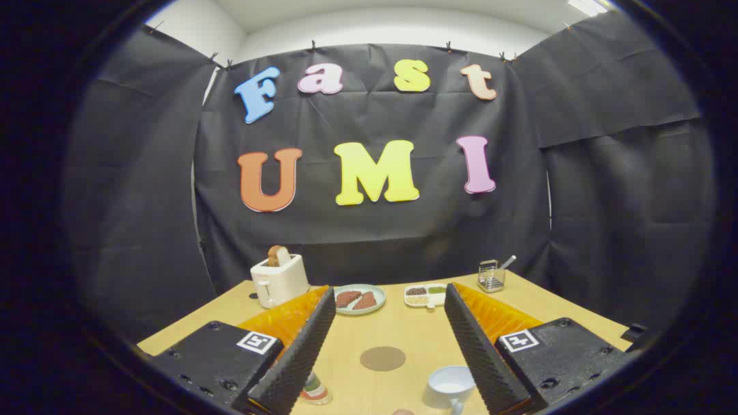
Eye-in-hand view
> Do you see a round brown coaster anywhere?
Yes
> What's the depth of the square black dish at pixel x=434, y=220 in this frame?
Not found
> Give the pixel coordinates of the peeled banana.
Not in view
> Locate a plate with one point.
x=359, y=300
